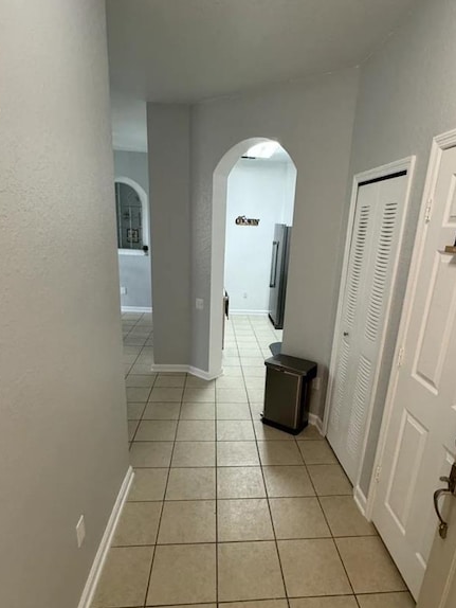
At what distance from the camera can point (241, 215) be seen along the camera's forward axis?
241 inches

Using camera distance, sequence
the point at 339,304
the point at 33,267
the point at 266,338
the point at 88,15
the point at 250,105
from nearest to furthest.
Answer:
the point at 33,267 → the point at 88,15 → the point at 339,304 → the point at 250,105 → the point at 266,338

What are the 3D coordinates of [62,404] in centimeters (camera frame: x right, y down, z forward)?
(-58, 37, 123)

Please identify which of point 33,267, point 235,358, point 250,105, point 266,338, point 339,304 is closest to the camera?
point 33,267

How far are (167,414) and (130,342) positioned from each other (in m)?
2.02

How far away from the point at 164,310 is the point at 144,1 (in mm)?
2507

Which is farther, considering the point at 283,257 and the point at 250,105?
the point at 283,257

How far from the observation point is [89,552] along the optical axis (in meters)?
1.47

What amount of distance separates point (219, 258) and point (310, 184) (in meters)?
1.22

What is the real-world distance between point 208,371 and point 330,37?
9.51ft

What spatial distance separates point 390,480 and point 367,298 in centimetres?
105

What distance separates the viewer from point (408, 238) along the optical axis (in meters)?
1.70

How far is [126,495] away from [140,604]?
2.28ft

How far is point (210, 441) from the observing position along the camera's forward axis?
267 cm

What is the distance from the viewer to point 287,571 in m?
1.57

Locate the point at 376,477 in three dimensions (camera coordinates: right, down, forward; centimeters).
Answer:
(85, 99, 182)

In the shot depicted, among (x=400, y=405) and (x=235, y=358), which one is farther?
(x=235, y=358)

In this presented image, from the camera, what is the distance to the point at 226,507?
198 cm

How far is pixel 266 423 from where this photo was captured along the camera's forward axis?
292 cm

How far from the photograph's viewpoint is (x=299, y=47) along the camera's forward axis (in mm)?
2201

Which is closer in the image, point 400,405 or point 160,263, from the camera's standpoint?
point 400,405

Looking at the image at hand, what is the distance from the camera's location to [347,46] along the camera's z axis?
2156mm

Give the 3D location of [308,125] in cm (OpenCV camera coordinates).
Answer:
(61, -130, 270)
